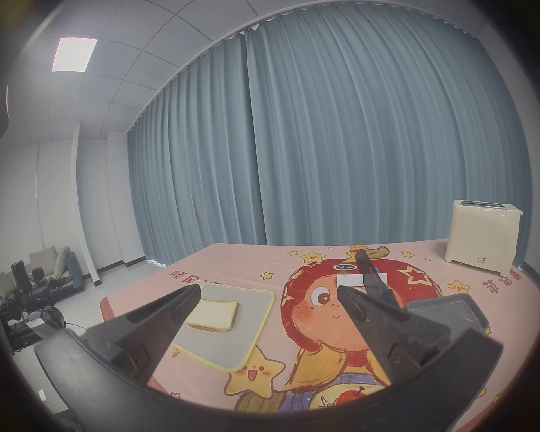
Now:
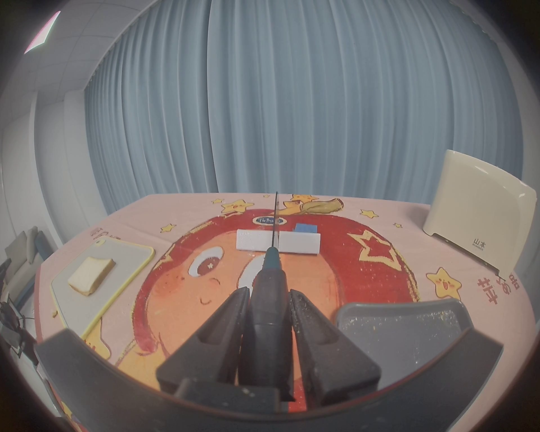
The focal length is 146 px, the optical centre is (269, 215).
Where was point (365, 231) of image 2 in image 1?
[408, 267]
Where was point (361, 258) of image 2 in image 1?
[409, 282]
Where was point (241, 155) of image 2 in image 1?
[288, 209]
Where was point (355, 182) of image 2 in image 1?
[388, 225]
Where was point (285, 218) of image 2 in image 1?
[354, 264]
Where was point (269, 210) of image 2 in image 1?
[340, 259]
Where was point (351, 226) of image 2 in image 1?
[398, 265]
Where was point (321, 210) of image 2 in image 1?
[375, 256]
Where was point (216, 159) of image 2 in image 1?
[266, 213]
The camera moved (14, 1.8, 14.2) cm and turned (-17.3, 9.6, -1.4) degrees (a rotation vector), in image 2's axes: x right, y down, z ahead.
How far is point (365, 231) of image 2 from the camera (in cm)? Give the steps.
Same point in image 1: (408, 267)
Lens distortion: too large to triangulate
Depth ~ 22.2 cm
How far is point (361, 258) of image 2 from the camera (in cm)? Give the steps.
Same point in image 1: (409, 282)
Lens distortion: too large to triangulate
Depth ~ 16.9 cm
